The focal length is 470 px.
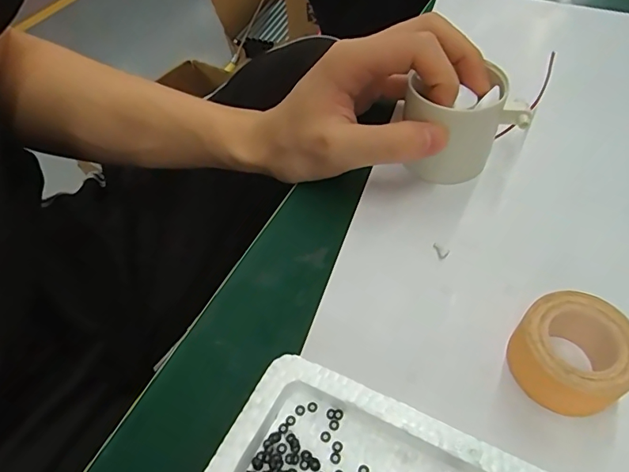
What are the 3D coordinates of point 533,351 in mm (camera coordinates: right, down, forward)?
(87, 46, 185)

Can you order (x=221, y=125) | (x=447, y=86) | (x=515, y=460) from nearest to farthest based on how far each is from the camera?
(x=515, y=460)
(x=447, y=86)
(x=221, y=125)

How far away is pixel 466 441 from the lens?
0.16m

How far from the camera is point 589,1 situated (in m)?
0.39

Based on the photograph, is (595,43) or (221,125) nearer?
(221,125)

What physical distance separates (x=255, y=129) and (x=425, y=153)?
10.7cm

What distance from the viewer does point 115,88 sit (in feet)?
1.07

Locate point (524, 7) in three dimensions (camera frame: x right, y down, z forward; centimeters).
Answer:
(17.3, -18.8, 38.3)

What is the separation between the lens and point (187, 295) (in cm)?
40.3

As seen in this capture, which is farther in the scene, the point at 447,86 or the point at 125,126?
the point at 125,126

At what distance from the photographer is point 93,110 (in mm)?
326

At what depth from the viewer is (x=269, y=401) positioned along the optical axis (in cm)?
17.4

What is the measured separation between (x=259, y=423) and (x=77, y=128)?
263 millimetres

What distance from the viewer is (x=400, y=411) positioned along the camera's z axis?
0.551ft

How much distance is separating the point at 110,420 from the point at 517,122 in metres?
0.35

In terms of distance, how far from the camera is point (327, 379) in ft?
0.58

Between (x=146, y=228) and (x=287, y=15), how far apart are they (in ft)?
4.28

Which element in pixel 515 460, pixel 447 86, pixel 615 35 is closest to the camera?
pixel 515 460

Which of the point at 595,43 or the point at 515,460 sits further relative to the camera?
the point at 595,43

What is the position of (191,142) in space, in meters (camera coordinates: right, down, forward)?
(-0.082, -0.062, 0.312)

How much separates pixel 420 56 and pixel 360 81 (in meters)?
0.03

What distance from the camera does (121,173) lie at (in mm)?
405

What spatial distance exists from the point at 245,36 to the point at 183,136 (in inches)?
58.24
